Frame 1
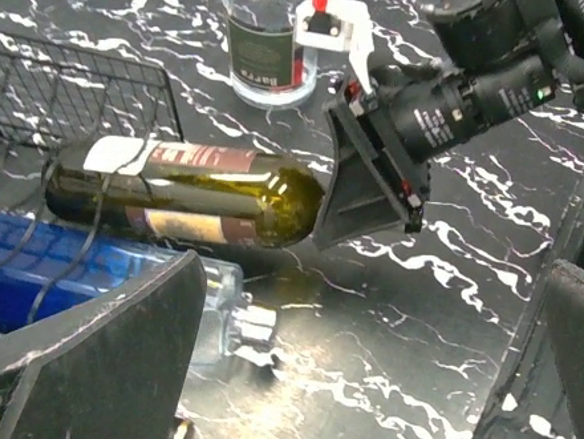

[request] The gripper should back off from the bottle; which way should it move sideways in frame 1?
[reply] right
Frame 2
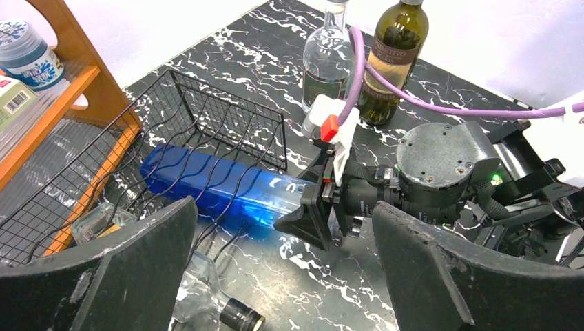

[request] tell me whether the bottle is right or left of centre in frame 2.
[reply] right
